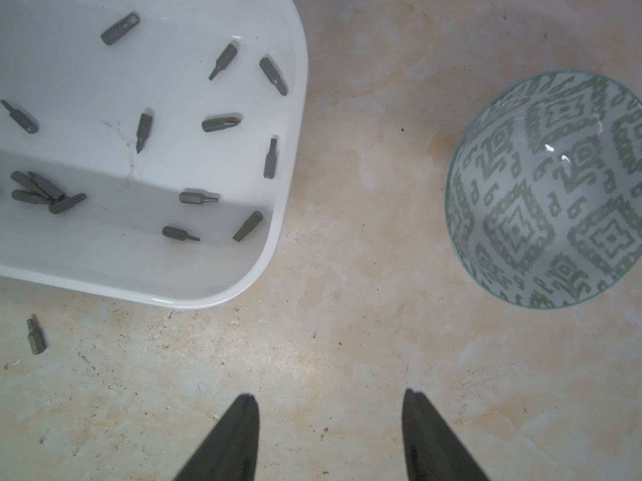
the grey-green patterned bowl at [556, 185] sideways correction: Right by 6 inches
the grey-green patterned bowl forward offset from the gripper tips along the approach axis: 5 inches
